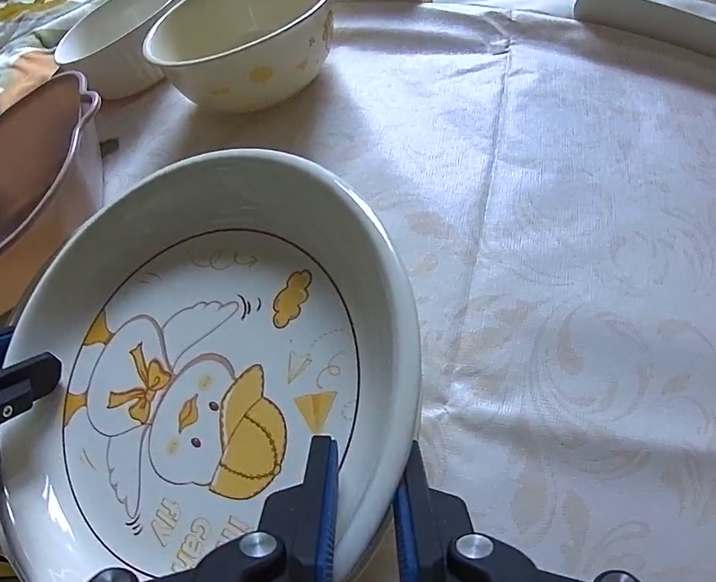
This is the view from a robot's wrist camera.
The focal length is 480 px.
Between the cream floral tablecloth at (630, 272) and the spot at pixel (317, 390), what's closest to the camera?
Going with the spot at pixel (317, 390).

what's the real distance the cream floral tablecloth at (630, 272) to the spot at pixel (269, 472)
Somewhere around 16 cm.

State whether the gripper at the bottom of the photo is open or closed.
Partly open, around a dish's rim

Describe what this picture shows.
A gripper's jaws straddle the rim of a tilted white dish with a cartoon duck in a yellow cap, with bowls and a pink container nearby on a pale patterned tablecloth.

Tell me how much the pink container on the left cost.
Can't tell from the photo.

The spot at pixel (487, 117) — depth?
It's roughly 22 cm from the lens.

